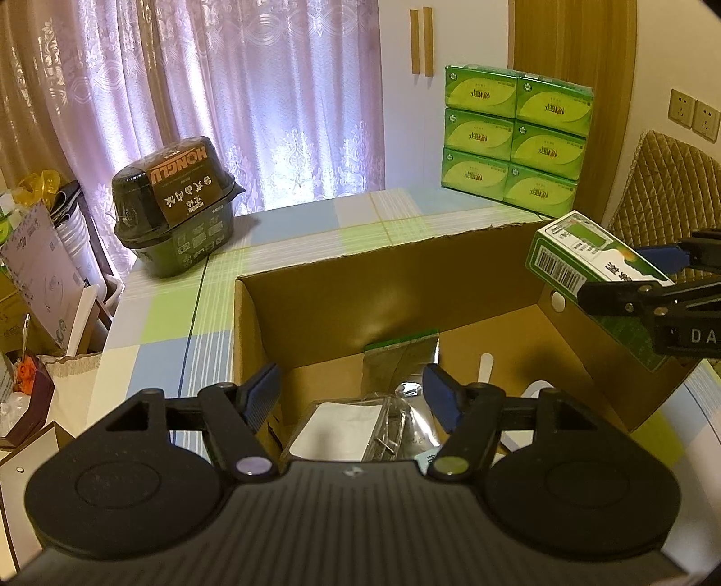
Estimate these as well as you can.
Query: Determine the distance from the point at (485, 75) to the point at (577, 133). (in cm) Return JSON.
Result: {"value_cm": 18.1}
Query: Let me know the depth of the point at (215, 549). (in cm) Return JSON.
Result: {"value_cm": 3.7}
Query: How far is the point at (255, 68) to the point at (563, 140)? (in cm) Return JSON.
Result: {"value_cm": 113.6}
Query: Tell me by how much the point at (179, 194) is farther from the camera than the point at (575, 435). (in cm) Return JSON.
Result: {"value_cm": 34.0}
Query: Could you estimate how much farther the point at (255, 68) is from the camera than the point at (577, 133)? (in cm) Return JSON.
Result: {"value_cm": 64.7}
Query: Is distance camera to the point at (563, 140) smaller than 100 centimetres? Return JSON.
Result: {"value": true}
